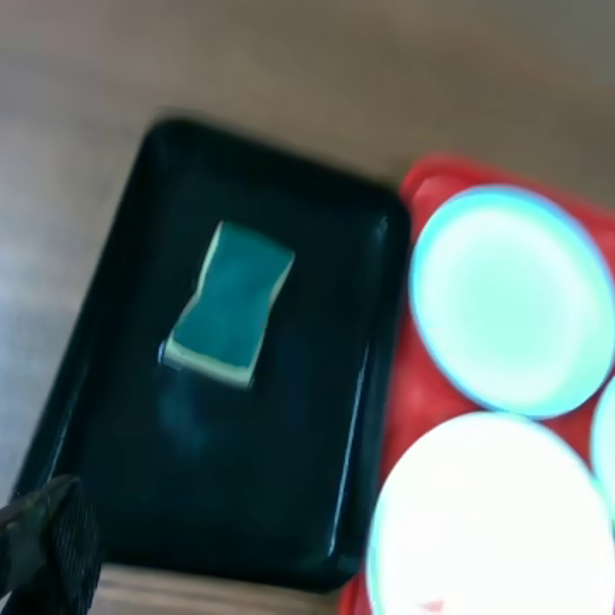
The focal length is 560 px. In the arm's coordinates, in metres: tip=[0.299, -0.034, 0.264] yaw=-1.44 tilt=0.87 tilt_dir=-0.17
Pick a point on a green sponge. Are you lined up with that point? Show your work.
Green sponge: pixel (214, 340)
Where the gripper would land if lowered vertically: (220, 513)
Error right in the picture ~ -0.016 m
Error up in the picture ~ 0.097 m
Picture right, in the arm's axes = (cos(yaw), sin(yaw)) = (cos(-1.44), sin(-1.44)) = (0.130, -0.991)
Picture up, in the arm's axes = (-sin(yaw), cos(yaw)) = (0.991, 0.130)
Move = error right * picture right + error up * picture up = -0.016 * (0.130, -0.991) + 0.097 * (0.991, 0.130) = (0.094, 0.028) m
Target = tip + move = (0.299, -0.034) + (0.094, 0.028) = (0.393, -0.006) m
Length of the move = sqrt(0.094**2 + 0.028**2) = 0.098 m
Lined up (within 0.02 m)? 0.098 >= 0.02, so no
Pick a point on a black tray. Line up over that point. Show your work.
Black tray: pixel (226, 470)
Where the gripper would land if lowered vertically: (220, 513)
Error right in the picture ~ 0.000 m
Error up in the picture ~ 0.025 m
Picture right, in the arm's axes = (cos(yaw), sin(yaw)) = (cos(-1.44), sin(-1.44)) = (0.130, -0.991)
Picture up, in the arm's axes = (-sin(yaw), cos(yaw)) = (0.991, 0.130)
Move = error right * picture right + error up * picture up = 0.000 * (0.130, -0.991) + 0.025 * (0.991, 0.130) = (0.025, 0.003) m
Target = tip + move = (0.299, -0.034) + (0.025, 0.003) = (0.324, -0.031) m
Length of the move = sqrt(0.025**2 + 0.003**2) = 0.025 m
Lined up before the move (within 0.02 m)? 0.025 >= 0.02, so no
